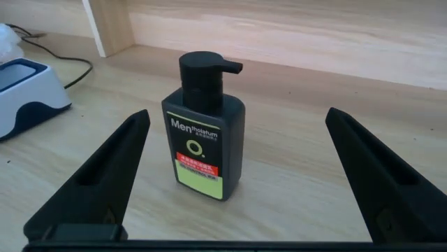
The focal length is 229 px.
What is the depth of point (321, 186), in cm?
22.8
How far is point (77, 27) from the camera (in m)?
0.636
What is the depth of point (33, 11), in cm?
68.4
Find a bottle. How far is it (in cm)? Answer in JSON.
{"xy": [204, 140], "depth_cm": 19.1}
